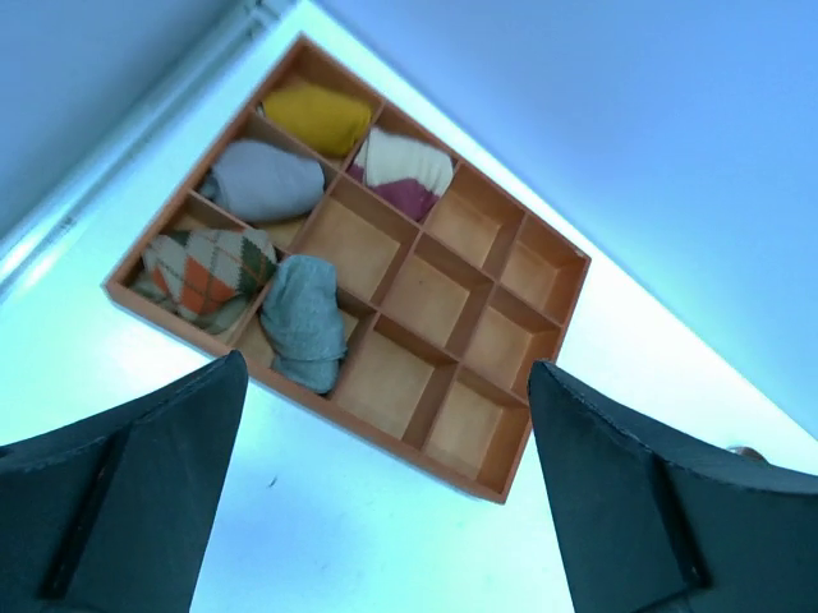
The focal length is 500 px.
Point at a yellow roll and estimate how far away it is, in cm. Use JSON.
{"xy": [316, 115], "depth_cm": 40.4}
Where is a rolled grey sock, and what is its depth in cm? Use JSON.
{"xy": [306, 322], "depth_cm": 36.9}
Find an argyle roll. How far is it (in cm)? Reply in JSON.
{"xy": [206, 264], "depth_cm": 33.7}
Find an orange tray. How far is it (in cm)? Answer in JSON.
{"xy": [508, 476], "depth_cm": 42.5}
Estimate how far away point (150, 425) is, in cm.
9.5
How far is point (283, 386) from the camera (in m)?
0.361
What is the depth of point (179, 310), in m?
0.344
